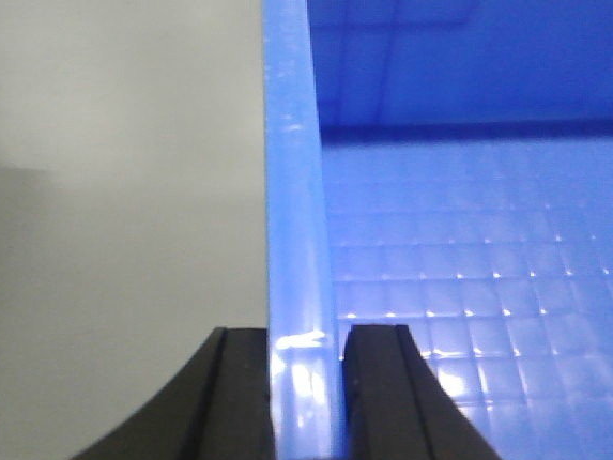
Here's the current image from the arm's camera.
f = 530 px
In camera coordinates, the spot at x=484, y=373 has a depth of twenty-eight centimetres.
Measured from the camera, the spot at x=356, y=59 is thirty-two centimetres away.
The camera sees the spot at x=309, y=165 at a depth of twelve centimetres.
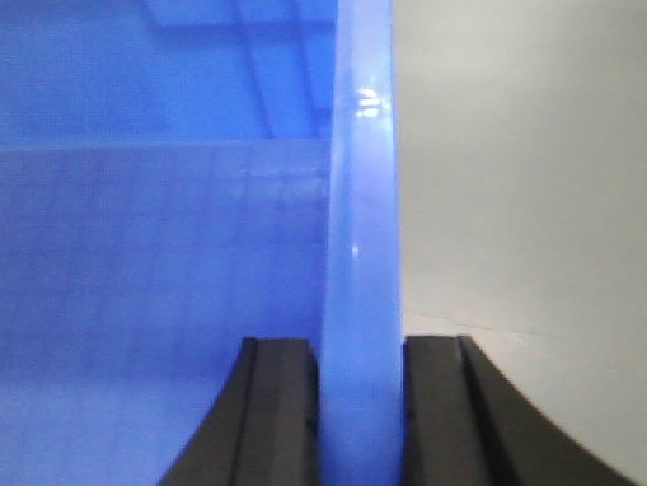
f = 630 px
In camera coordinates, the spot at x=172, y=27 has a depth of twenty-eight centimetres.
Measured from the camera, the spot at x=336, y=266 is twelve centimetres away.
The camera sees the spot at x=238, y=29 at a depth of twenty-eight centimetres.
